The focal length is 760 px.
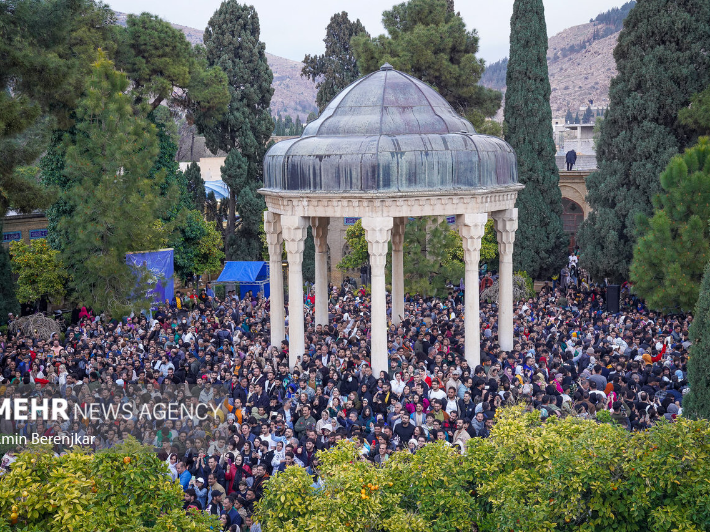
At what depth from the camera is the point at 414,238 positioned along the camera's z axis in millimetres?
27660

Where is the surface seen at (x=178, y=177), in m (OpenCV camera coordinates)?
(-7.64, -3.85, 32.78)

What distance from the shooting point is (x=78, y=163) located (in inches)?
912

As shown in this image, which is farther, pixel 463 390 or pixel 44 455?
pixel 463 390

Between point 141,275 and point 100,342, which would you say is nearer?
point 100,342

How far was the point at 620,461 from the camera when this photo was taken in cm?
827

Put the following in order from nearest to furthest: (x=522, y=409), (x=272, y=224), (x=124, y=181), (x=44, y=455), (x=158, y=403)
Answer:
(x=44, y=455)
(x=522, y=409)
(x=158, y=403)
(x=272, y=224)
(x=124, y=181)

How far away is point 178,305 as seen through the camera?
91.7 feet

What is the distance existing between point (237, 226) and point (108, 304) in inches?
546

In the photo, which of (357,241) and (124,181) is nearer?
(124,181)

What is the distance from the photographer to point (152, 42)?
31443 millimetres

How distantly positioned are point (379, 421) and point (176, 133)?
33.8 metres

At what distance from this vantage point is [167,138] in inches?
1255

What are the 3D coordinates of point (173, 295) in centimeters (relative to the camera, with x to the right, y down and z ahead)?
(-681, 110, 2844)

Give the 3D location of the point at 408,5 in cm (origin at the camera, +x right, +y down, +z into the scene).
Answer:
(255, -1237, 3593)

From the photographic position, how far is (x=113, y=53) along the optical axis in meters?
30.2

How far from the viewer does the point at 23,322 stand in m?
22.7

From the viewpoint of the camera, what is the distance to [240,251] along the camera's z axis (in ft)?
119

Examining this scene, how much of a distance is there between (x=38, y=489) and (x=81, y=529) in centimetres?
70

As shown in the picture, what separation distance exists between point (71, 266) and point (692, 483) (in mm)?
22477

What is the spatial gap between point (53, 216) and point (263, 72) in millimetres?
14004

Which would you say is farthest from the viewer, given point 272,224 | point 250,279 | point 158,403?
point 250,279

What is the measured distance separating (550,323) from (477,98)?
17139 mm
